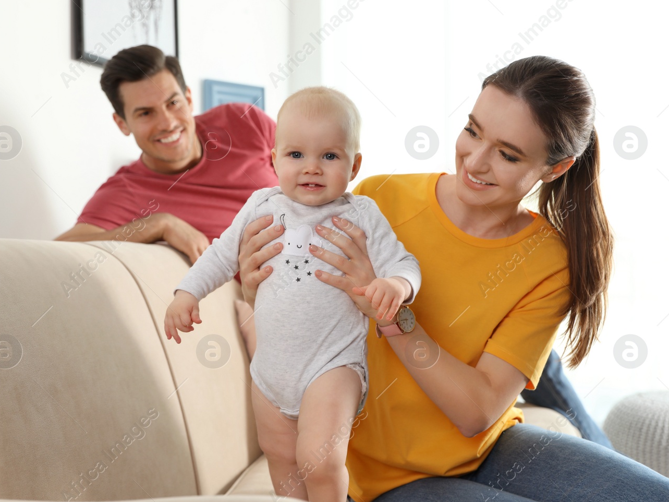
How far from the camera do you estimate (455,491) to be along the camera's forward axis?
3.91 ft

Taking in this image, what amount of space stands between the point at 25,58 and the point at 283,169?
1146mm

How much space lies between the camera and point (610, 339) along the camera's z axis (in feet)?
10.4

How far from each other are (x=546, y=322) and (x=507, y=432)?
28cm

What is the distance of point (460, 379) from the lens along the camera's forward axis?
1.19m

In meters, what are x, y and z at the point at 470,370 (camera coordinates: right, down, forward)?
(0.27, 0.24, 1.22)

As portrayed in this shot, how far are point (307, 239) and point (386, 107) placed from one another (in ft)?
8.35

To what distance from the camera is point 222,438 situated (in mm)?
1541

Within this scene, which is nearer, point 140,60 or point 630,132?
point 140,60

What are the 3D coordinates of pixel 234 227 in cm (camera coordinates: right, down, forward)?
(-19, -5, 115)

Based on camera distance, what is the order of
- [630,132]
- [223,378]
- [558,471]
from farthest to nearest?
[630,132] > [223,378] > [558,471]

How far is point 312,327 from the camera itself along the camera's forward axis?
107 cm

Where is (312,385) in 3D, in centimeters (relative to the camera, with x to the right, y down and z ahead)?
(-4, 23, 104)

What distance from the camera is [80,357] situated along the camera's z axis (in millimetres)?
1179

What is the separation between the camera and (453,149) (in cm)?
343

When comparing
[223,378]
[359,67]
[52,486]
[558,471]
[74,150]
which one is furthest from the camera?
[359,67]

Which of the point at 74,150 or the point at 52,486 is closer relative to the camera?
the point at 52,486

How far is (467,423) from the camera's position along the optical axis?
1206mm

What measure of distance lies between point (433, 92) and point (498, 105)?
7.59 ft

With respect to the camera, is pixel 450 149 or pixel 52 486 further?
pixel 450 149

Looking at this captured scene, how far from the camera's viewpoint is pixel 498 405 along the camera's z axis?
1231mm

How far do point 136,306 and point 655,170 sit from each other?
8.52 ft

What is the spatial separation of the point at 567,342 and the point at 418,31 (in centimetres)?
247
